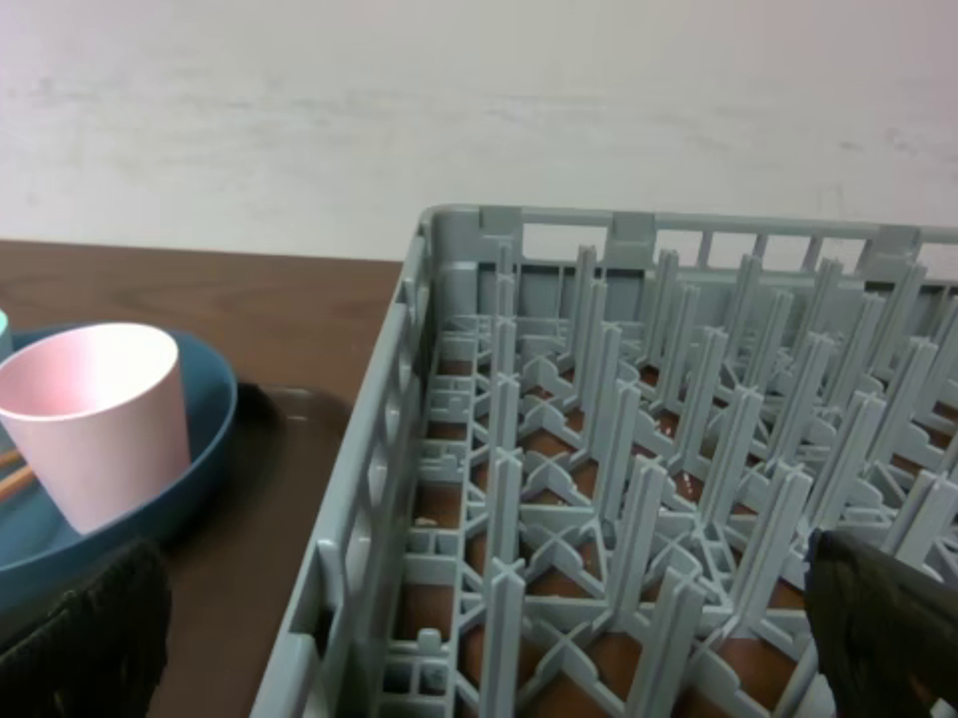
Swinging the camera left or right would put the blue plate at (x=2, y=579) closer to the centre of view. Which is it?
Left.
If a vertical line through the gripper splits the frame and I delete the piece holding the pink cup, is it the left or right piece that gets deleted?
Left.
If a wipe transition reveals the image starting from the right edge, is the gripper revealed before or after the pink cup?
Before.
